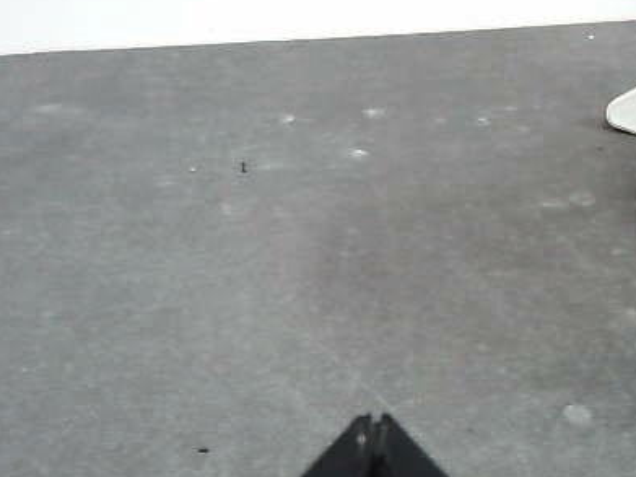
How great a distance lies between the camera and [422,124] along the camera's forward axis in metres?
0.54

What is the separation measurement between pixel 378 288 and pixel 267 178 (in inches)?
5.71

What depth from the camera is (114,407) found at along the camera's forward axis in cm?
30.2

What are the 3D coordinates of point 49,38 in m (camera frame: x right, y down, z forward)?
(-0.253, -0.189, 0.742)

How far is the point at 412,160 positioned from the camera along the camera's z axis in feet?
1.60

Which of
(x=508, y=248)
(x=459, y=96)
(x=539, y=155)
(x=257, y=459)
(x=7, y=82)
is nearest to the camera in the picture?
(x=257, y=459)

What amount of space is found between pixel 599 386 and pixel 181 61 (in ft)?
1.72

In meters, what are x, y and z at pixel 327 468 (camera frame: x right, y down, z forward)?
(0.001, 0.033, 0.105)

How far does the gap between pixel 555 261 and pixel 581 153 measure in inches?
5.39

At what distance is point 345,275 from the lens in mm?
375

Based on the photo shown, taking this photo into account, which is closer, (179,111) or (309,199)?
(309,199)

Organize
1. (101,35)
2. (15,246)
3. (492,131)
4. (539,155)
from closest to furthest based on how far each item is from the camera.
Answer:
(15,246) → (539,155) → (492,131) → (101,35)

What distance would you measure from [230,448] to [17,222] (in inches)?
9.32

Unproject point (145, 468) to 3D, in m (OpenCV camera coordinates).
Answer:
(-0.063, 0.085, 0.273)

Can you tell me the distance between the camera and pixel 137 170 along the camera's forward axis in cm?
50.2

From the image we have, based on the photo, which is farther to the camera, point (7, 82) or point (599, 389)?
point (7, 82)

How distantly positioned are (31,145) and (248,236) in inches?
8.58

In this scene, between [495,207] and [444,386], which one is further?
[495,207]

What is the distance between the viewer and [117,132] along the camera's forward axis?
1.832 ft

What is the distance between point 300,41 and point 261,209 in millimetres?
339

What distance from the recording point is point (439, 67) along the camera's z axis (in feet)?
2.12

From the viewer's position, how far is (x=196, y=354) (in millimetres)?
328

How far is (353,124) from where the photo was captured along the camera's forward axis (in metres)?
0.55
